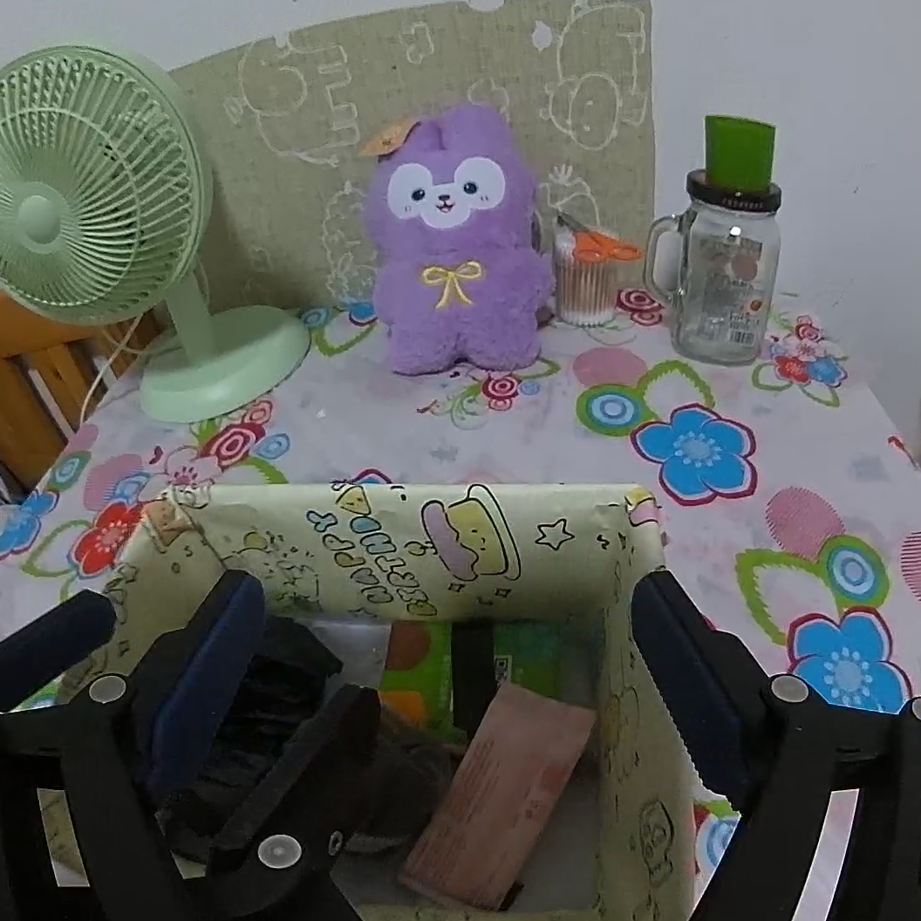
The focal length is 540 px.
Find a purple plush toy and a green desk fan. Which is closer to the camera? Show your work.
Purple plush toy: pixel (462, 283), depth ≈ 37.5 cm
Green desk fan: pixel (85, 177), depth ≈ 24.2 cm
Depths: 24.2 < 37.5
Closer to the camera: green desk fan
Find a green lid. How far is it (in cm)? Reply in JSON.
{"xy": [739, 146], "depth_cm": 28.2}
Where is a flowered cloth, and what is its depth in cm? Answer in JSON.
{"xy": [807, 535], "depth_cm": 25.2}
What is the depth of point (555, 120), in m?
0.404
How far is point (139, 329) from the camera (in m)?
0.550
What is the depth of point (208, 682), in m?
0.082
